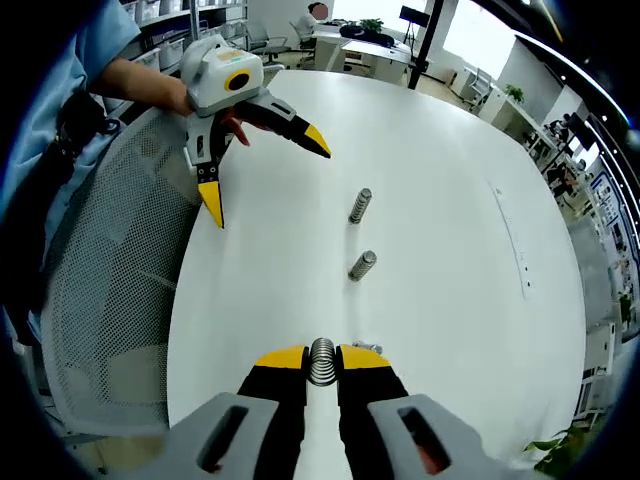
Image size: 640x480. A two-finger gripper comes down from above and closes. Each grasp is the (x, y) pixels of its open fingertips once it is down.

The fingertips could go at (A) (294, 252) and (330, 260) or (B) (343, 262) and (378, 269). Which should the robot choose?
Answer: B

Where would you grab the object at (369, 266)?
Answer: [[347, 257], [374, 279]]

